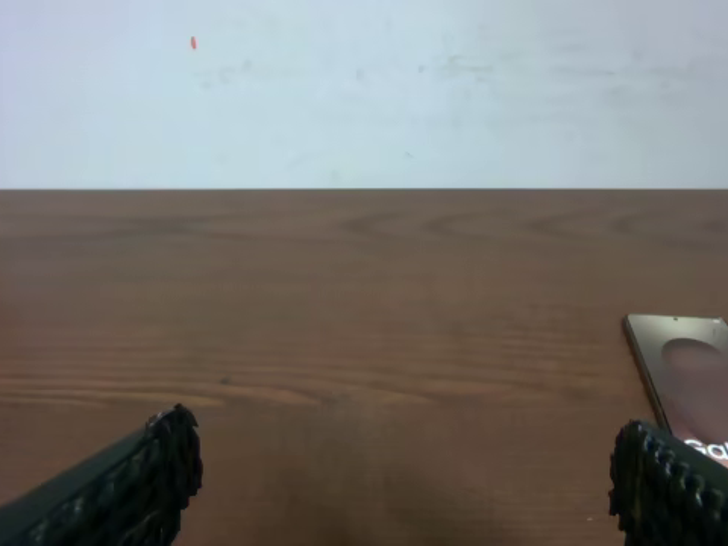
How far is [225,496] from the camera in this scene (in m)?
0.269

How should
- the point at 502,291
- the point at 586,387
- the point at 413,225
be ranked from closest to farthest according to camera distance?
the point at 586,387 → the point at 502,291 → the point at 413,225

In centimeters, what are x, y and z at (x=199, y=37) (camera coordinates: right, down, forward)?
(-16.5, -23.9, 51.4)

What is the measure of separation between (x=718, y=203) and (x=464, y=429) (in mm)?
490

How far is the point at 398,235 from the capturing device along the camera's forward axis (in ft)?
1.687

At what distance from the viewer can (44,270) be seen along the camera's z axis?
47.9 centimetres

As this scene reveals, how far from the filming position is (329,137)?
57.0cm

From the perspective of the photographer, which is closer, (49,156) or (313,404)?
(313,404)

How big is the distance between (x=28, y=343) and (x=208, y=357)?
0.140 meters

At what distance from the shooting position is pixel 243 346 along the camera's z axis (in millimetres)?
374

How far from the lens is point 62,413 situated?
32.6 cm

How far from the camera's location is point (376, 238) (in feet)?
1.681

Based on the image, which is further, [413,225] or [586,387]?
[413,225]

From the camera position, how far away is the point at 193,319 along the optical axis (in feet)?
1.333

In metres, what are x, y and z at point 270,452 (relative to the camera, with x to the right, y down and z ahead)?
(-0.054, 0.105, 0.292)

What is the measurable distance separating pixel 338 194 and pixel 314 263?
0.539 ft

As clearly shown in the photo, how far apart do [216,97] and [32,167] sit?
0.765 ft
